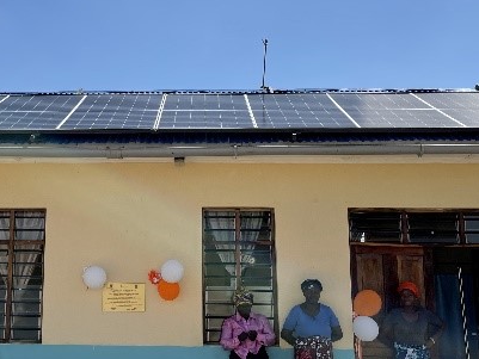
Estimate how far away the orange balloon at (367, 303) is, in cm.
677.7
